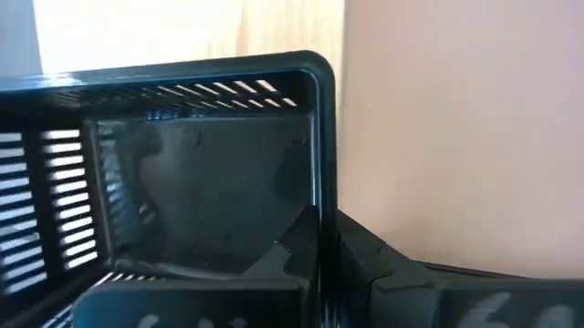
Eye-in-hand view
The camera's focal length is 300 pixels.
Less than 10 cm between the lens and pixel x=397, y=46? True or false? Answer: false
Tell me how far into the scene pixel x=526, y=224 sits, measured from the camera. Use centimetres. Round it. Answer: That's 27 cm.
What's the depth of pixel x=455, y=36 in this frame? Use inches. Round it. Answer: Estimated at 10 in.
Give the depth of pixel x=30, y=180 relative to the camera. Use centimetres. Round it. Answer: I'd estimate 19 cm.
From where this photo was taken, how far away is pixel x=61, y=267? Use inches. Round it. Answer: The camera is 8 in from pixel x=61, y=267.
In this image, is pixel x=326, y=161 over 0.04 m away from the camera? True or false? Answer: true
